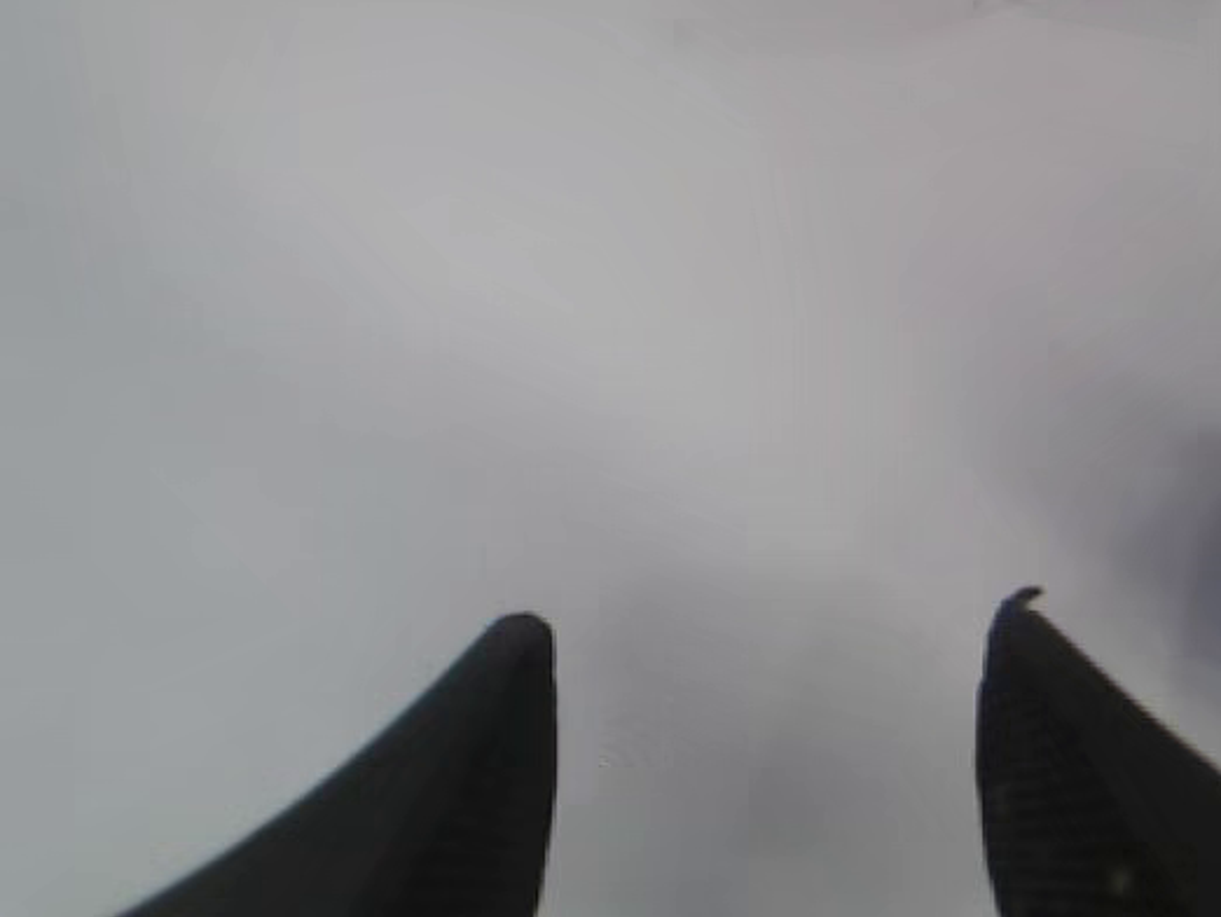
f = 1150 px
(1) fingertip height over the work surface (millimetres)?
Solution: 188 mm
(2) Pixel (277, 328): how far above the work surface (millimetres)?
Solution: 0 mm
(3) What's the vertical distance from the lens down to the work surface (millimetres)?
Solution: 306 mm
